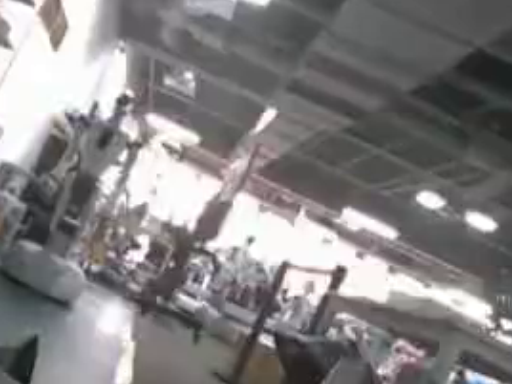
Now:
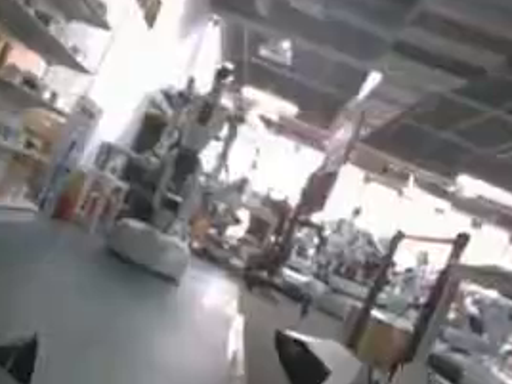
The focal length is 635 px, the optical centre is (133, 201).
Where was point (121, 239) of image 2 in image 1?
[16, 262]
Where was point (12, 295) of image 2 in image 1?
out of view
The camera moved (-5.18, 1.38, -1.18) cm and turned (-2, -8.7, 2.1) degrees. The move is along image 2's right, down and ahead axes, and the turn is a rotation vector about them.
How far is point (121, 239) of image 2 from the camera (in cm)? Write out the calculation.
Same point in image 1: (16, 262)
Lens distortion: small
Corrected for the turn = (16, 262) rotated by (2, 8.7, -2.1) degrees = (116, 241)
Parallax in x = 116 - 121 = -5 px, too small to triangulate
Estimated depth ≈ 508.6 cm
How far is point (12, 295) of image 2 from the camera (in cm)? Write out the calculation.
Same point in image 1: out of view, so can't triangulate
Estimated depth ≈ 230.0 cm
